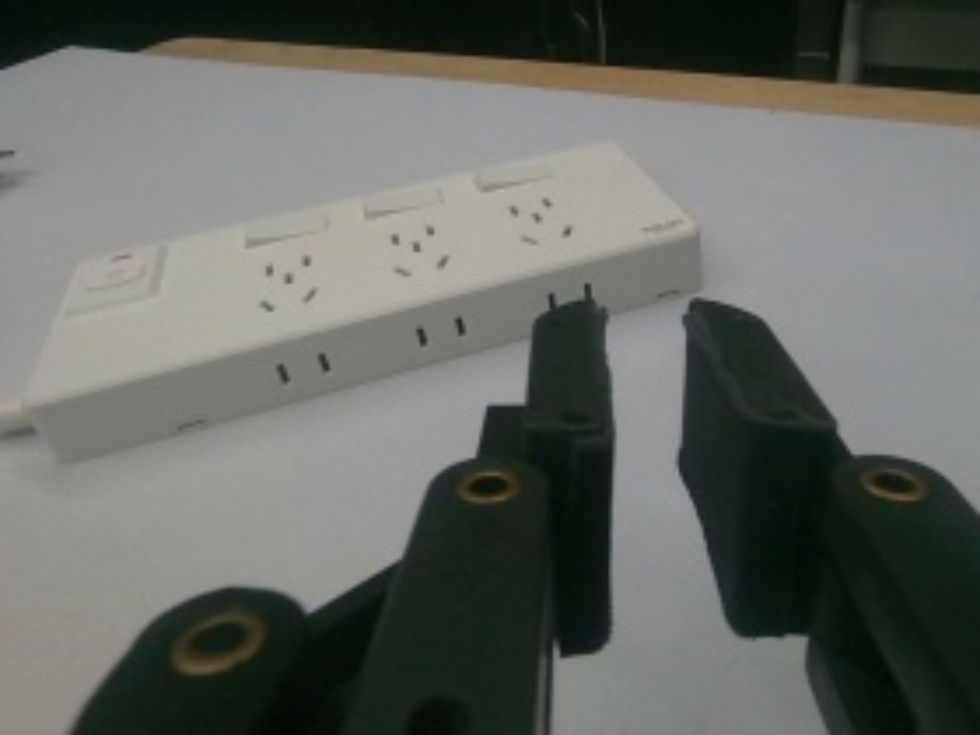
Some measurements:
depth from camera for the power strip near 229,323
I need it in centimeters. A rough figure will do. The camera sees the power strip near 229,323 at a depth of 24cm.
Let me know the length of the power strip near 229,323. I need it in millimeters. The longest measurement of the power strip near 229,323 is around 212mm.
